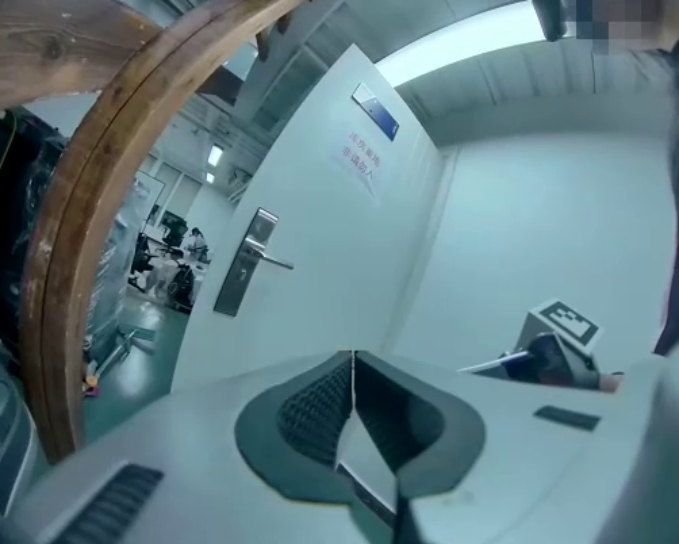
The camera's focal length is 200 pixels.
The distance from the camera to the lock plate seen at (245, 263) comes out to 597 mm.
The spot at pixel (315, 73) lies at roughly 1349 mm from the camera.
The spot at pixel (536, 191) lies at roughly 723 mm from the camera.
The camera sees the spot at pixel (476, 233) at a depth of 908 mm.
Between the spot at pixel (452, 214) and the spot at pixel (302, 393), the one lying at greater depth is the spot at pixel (452, 214).
